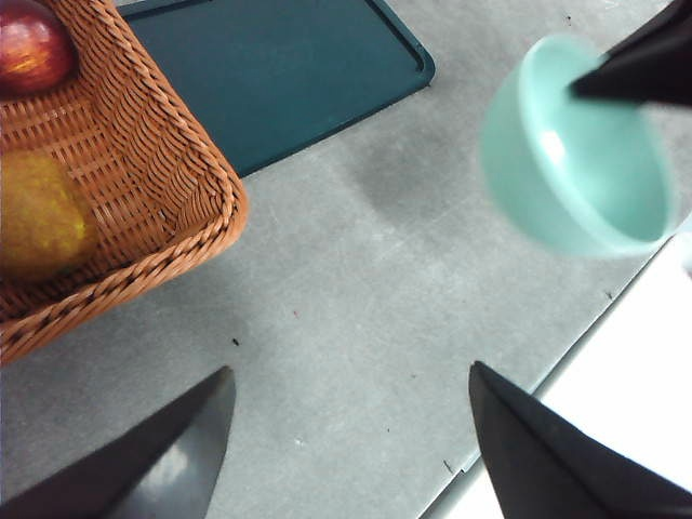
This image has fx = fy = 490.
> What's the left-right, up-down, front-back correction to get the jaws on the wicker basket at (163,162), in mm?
left: 117 mm / up: 22 mm / forward: 197 mm
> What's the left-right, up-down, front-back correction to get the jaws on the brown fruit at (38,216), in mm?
left: 157 mm / up: 6 mm / forward: 130 mm
